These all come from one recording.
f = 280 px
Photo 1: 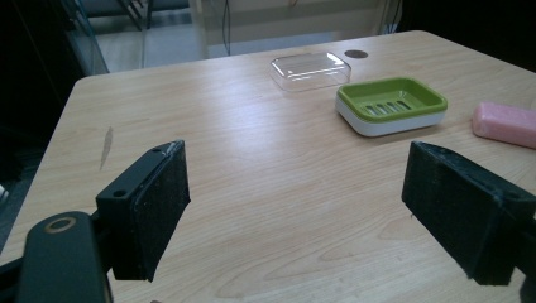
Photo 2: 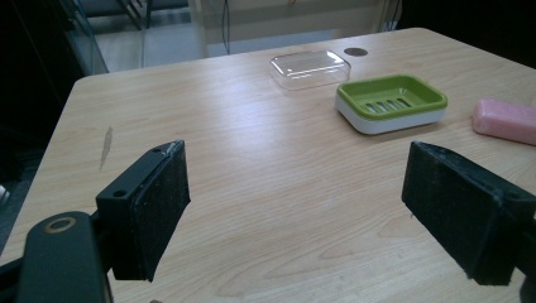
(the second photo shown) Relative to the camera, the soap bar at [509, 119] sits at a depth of 13.1 inches.
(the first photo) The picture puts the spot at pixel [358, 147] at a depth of 13.5 inches.
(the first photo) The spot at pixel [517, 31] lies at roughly 34.2 inches from the camera.
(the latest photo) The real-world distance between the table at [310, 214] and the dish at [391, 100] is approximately 9.3 inches.
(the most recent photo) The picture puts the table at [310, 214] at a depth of 10.5 inches.
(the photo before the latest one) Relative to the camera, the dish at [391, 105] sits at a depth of 15.7 inches.
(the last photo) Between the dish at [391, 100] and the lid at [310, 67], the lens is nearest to the dish.
